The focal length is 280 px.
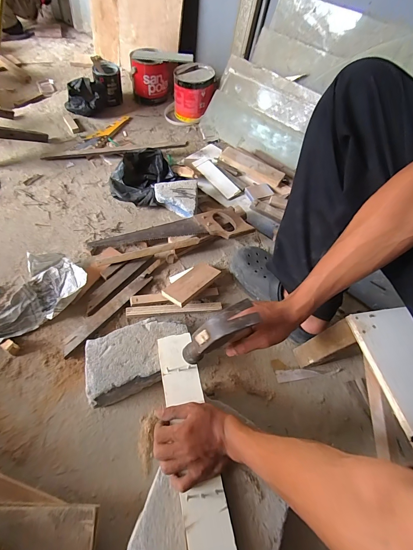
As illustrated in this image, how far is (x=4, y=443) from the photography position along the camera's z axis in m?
0.49

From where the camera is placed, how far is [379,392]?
1.659 ft

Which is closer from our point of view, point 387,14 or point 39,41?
point 387,14

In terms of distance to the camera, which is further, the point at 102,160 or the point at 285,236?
the point at 102,160

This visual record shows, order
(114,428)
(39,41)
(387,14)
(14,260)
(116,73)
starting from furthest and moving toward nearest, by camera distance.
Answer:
(39,41) → (116,73) → (387,14) → (14,260) → (114,428)

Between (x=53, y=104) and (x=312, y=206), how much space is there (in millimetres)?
1083

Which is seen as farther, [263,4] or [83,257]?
[263,4]

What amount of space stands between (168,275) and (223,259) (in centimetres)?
15.7

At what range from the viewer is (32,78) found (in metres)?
1.12

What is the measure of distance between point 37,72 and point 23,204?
901 mm

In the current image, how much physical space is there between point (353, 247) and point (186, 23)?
1199mm

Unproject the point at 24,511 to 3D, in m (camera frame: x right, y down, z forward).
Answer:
(-0.274, 0.346, 0.415)

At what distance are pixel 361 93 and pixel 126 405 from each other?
65.7 cm

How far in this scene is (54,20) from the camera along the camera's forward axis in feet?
4.70

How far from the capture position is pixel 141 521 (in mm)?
431

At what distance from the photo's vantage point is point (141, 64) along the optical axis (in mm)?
970

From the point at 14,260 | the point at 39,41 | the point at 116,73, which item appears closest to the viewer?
the point at 14,260

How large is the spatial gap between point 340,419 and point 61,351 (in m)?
0.59

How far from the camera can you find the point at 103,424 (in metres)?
0.53

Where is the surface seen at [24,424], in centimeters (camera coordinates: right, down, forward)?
(-34.5, 27.4, 51.0)

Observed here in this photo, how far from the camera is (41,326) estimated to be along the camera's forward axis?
23.33 inches

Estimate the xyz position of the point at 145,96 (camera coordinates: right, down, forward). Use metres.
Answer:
(-0.272, -0.783, 1.121)

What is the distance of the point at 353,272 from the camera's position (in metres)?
0.41
